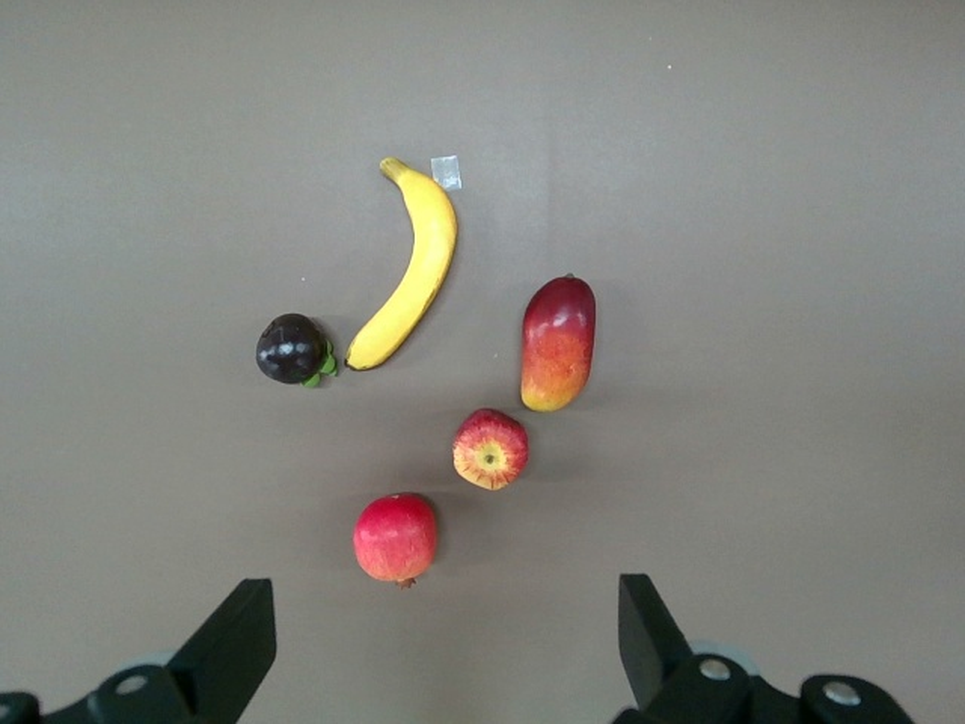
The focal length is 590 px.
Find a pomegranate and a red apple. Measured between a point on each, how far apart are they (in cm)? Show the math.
Pomegranate: pixel (394, 539), depth ≈ 52.0 cm
Red apple: pixel (490, 445), depth ≈ 50.7 cm
Gap across the image ≈ 12.1 cm
Depth gap = 52.0 - 50.7 = 1.3 cm
Total distance = √(gap across the image² + depth gap²) = √(12.1² + 1.3²) = 12.2 cm
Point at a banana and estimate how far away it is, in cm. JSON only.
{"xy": [394, 323], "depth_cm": 51.5}
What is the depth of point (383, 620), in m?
0.604
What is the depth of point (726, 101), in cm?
51.0
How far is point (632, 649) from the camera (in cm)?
13.7
